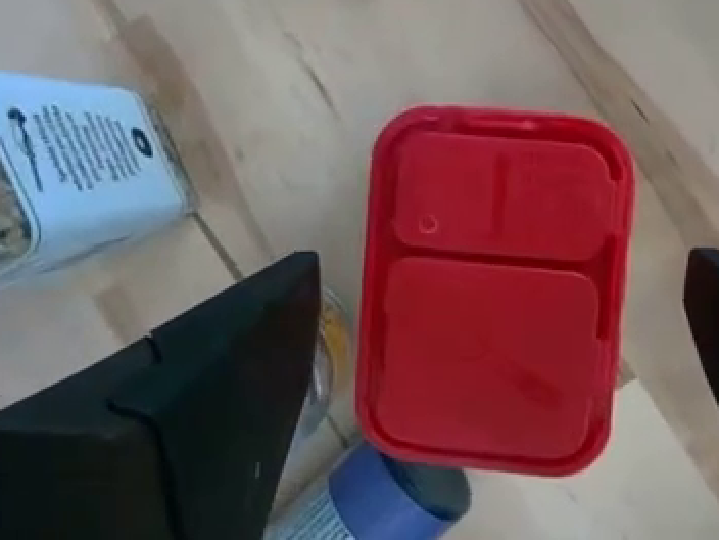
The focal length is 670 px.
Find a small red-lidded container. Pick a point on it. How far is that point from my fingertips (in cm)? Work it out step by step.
Where the fingertips would meet: pixel (521, 288), depth ~ 10.9 cm
Small red-lidded container: pixel (499, 295), depth ~ 11.9 cm
Forward = object depth - fingertip depth = 11.9 - 10.9 = 1.0 cm
Right of the fingertips ~ -0.3 cm
Down from the fingertips ~ 0.3 cm
Straight-line distance = sqrt(forward**2 + right**2 + down**2) = sqrt(1.0**2 + (-0.3)**2 + 0.3**2) = 1.1 cm
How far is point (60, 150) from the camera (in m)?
0.151
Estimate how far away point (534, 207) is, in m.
0.119
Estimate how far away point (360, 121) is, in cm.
20.3
